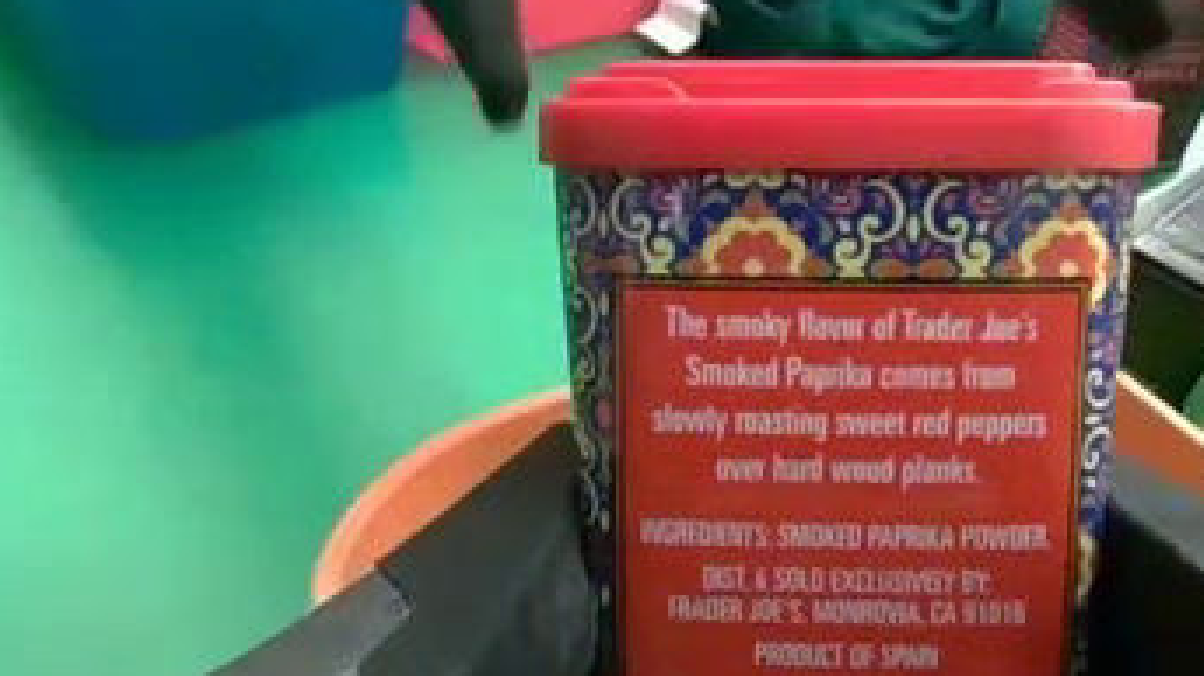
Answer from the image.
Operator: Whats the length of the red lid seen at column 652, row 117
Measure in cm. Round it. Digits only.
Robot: 4
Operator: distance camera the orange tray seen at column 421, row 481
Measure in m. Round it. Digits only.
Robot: 0.16
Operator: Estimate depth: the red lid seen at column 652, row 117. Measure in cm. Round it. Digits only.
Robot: 8
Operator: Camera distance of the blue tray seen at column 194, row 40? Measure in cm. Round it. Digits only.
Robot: 35
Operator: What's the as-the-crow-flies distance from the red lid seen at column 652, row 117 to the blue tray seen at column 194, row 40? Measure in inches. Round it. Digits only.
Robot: 13
